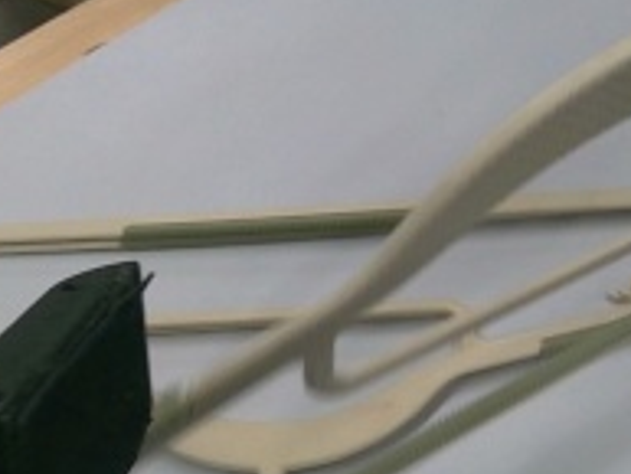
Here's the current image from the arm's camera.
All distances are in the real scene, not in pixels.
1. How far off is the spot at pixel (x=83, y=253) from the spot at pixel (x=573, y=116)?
254 mm.
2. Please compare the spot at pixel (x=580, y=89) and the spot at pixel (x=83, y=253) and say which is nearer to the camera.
The spot at pixel (x=580, y=89).
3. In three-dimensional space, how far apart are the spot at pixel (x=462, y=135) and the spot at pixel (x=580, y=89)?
235 mm.
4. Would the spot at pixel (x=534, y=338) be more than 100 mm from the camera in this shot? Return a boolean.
True
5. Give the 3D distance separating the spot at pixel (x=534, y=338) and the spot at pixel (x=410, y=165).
120 mm.
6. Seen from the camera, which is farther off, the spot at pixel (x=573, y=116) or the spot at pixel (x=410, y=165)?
The spot at pixel (x=410, y=165).
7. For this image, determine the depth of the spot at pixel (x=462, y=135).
373 mm.
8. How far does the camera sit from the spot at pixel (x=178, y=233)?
331 mm.
